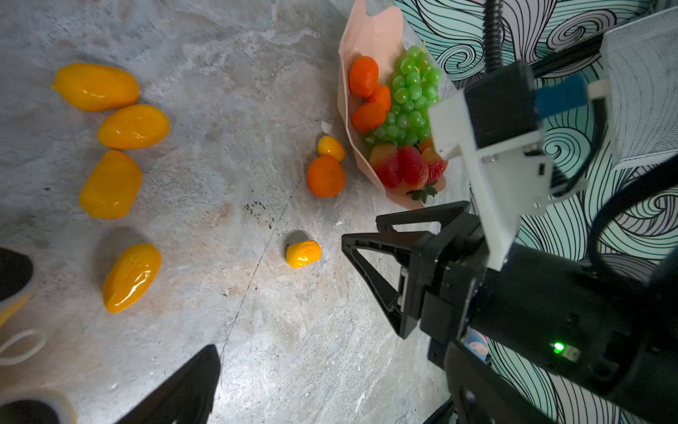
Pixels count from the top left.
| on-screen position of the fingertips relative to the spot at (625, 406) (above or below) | above |
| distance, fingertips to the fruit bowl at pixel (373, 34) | 0.355 m |
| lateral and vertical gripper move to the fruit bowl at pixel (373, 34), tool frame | 0.056 m right, 0.149 m up |
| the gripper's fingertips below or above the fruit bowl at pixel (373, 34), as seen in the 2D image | below |
